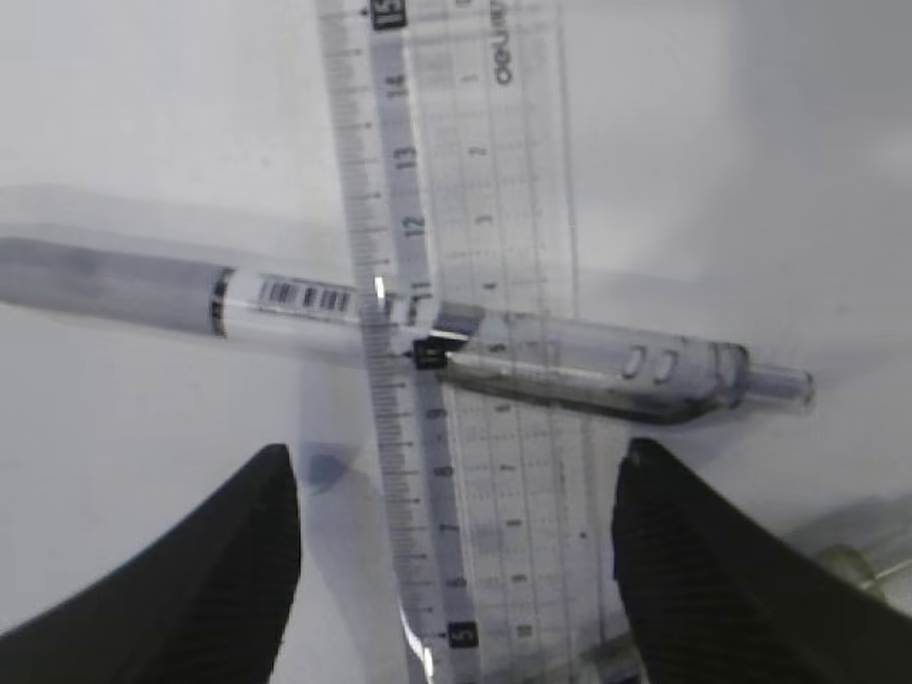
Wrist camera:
<question>How close are the fingertips to the pen, distance-wise in centimeters? Digits only.</question>
<answer>3.6</answer>
<question>how much do we translate the arm in the plane perpendicular to the gripper's axis to target the ruler
Answer in centimeters. Digits only. Count left and up as positive.</question>
<answer>(0.0, 5.8)</answer>
<question>How far does the arm still need to advance before the fingertips are even with the ruler in centimeters? Digits only.</question>
<answer>1.6</answer>
